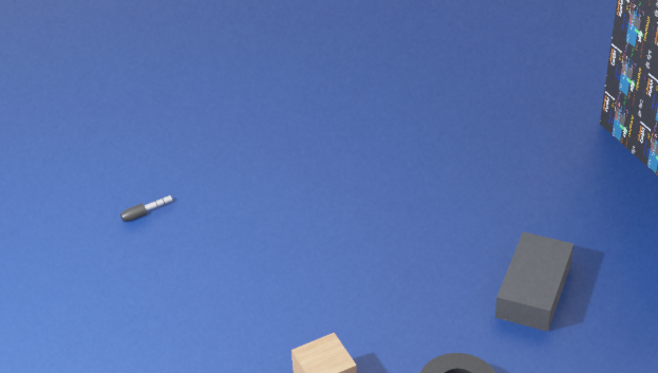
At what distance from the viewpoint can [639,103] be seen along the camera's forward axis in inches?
43.15

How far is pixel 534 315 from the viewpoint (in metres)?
0.957

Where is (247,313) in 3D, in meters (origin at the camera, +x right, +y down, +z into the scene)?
(-0.072, 0.113, 0.995)

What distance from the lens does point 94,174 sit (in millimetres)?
1150

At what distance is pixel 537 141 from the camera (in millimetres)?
1158

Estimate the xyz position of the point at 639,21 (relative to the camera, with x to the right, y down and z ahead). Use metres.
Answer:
(0.290, -0.154, 1.054)

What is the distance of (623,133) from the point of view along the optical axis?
1.138 m

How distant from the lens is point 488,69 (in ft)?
4.127

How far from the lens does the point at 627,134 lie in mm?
1132

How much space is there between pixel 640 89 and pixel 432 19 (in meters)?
0.326

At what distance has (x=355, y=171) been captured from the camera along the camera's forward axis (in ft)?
3.723

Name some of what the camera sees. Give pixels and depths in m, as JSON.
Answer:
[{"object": "block", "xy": [534, 281], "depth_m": 0.973}, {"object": "plug", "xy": [143, 209], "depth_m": 1.090}]
